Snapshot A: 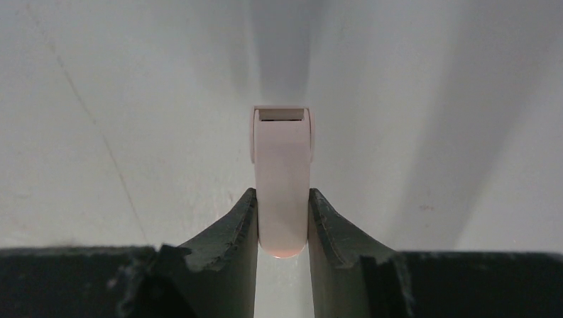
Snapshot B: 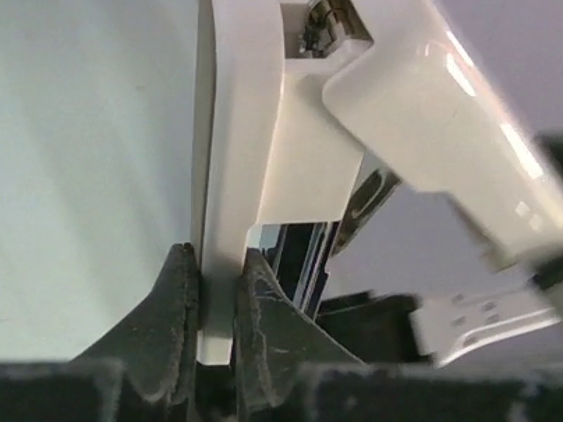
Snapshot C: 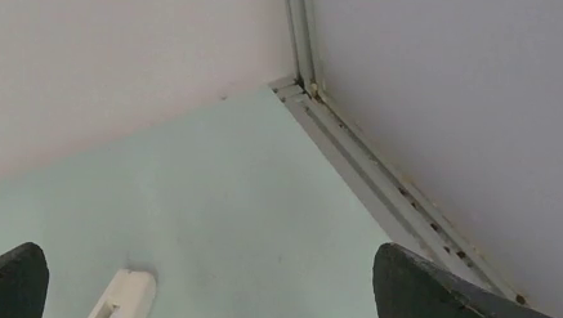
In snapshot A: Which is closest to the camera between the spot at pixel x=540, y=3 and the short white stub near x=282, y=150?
the short white stub near x=282, y=150
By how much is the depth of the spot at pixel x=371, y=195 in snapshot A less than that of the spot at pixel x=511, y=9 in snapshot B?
0.443 m
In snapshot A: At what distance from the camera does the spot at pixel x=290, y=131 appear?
0.124 m
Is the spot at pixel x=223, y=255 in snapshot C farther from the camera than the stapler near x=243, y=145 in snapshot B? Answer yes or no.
yes
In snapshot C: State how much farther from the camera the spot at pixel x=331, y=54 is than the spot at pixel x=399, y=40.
0.182 m
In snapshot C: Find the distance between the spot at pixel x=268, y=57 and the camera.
0.825 m
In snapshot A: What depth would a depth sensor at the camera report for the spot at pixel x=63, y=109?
0.173 m
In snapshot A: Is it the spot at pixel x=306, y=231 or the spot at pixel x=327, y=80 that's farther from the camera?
the spot at pixel x=327, y=80
